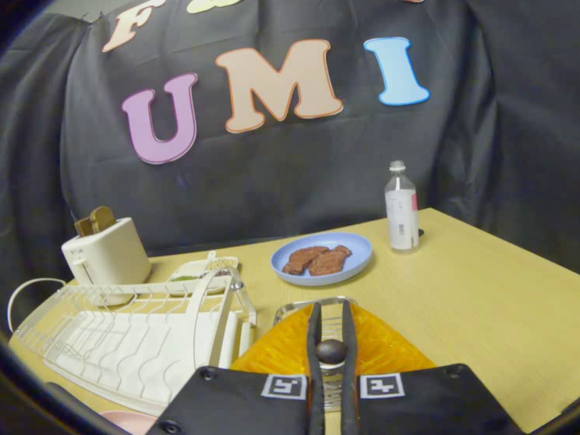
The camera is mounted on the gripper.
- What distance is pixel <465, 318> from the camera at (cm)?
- ~23.3 centimetres
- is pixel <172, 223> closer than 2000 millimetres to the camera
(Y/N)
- Y
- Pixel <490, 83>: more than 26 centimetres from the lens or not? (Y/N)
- Y
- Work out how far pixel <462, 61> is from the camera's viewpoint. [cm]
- ~56.9 centimetres
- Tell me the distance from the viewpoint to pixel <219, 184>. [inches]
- ~29.2 inches
